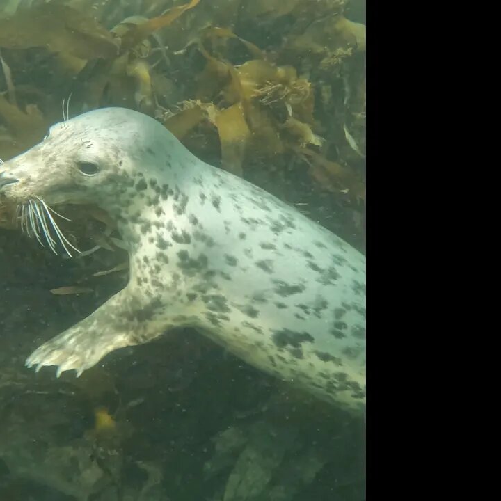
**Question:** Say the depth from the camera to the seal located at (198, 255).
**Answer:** 102.8 cm

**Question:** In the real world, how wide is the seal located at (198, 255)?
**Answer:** 42.6 cm

